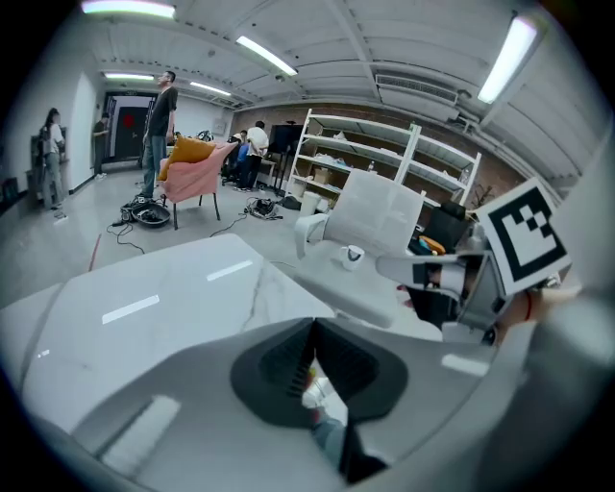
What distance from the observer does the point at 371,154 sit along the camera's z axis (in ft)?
7.159

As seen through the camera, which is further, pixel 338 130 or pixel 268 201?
pixel 338 130

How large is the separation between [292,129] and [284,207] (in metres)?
1.944

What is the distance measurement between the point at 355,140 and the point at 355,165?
0.545 m

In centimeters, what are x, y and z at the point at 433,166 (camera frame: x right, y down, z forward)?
(214.1, -139.8, 192.4)

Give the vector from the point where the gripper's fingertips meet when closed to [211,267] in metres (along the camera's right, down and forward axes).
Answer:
(-0.291, 0.008, 0.251)

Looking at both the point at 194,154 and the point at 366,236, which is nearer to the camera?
the point at 366,236

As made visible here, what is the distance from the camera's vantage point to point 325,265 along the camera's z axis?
1.977ft

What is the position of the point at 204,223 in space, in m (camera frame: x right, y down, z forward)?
(-1.145, -0.239, 1.326)

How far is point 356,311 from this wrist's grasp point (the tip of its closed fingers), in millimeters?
444

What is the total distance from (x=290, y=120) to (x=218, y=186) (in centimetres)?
257.1

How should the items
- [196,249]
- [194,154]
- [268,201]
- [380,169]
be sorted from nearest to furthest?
1. [196,249]
2. [194,154]
3. [268,201]
4. [380,169]

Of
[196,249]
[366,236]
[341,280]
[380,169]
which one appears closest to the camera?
[196,249]

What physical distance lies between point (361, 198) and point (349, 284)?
0.480 m

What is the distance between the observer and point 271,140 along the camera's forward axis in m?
3.153

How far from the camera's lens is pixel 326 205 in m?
2.537

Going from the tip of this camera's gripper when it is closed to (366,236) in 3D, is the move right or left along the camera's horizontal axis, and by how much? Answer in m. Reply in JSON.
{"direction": "right", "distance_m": 0.297}

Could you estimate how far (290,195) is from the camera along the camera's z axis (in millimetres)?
3034

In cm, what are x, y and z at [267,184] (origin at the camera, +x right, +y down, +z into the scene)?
(-127.5, -174.5, 387.9)

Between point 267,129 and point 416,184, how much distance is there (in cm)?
425.3

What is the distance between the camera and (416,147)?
1924mm

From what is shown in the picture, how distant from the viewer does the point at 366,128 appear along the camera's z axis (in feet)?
6.757

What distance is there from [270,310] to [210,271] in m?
0.201

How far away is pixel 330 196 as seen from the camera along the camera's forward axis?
291.5cm

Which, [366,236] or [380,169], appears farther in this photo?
[380,169]

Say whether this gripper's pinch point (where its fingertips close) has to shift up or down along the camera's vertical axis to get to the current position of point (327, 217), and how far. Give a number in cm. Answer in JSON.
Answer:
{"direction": "up", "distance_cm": 20.9}

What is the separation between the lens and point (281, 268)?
3.657ft
